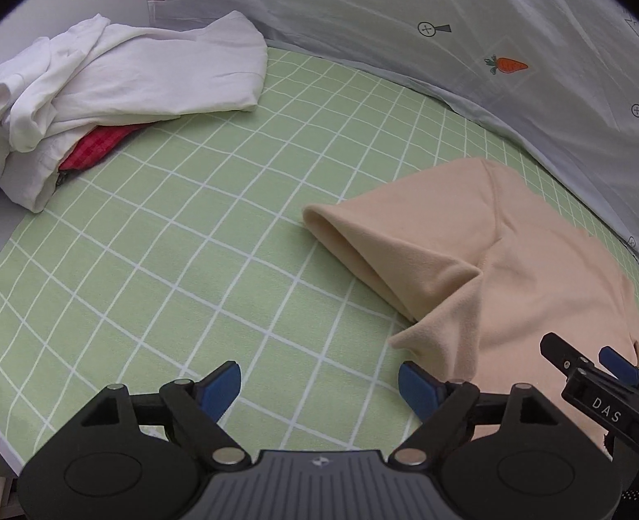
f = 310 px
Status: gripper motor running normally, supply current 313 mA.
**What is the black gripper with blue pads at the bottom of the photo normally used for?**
Grasping and holding objects.

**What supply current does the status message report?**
The reported supply current is 313 mA.

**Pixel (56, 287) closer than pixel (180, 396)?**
no

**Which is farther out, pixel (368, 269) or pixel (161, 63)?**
pixel (161, 63)

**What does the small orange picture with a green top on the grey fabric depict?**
It depicts a carrot.

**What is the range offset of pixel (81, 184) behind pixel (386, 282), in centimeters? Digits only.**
3.3

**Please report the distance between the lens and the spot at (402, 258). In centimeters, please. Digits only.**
19.5

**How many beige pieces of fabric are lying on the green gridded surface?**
One.

